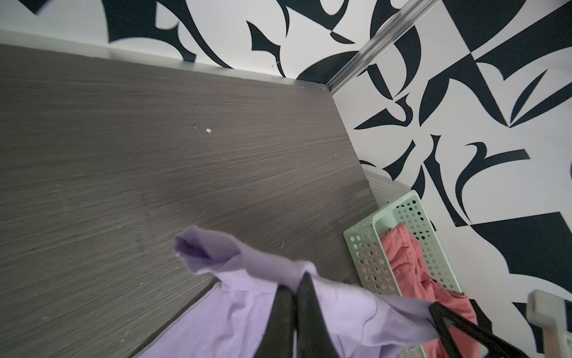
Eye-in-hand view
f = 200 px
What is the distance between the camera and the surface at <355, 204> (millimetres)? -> Close to 488 millimetres.
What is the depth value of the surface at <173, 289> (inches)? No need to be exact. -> Its depth is about 9 inches.
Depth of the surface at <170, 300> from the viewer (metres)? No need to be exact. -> 0.22 metres.
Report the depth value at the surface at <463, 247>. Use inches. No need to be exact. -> 19 inches or so.
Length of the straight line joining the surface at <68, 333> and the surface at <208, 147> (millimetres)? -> My estimate is 226 millimetres.
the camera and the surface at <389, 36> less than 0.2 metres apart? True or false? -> false
